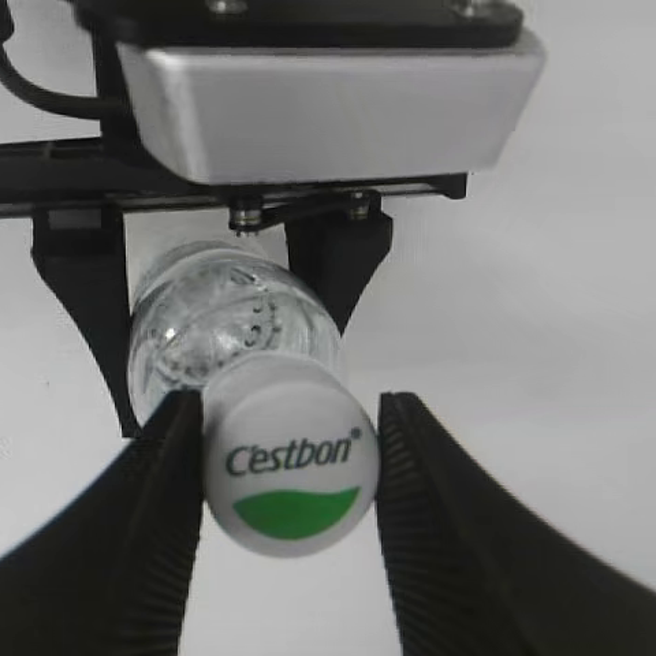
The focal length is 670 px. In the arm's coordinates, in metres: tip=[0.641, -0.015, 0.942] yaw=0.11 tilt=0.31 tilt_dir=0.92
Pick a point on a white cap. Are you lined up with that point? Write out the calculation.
White cap: at (290, 472)
Spot straight below the gripper: (293, 443)
Gap right in the picture ≈ -0.003 m
Gap up in the picture ≈ -0.001 m
Picture right, in the arm's axes = (cos(yaw), sin(yaw)) = (cos(0.11), sin(0.11)) = (0.994, 0.110)
Picture up, in the arm's axes = (-sin(yaw), cos(yaw)) = (-0.110, 0.994)
Move = gap right × picture right + gap up × picture up = -0.003 × (0.994, 0.110) + (-0.001) × (-0.110, 0.994) = (-0.003, -0.001) m
Target = tip + move = (0.641, -0.015) + (-0.003, -0.001) = (0.638, -0.016) m
Distance to move = √((-0.003)² + (-0.001)²) = 0.003 m
Lined up (within 0.02 m)? 0.003 < 0.02, so yes
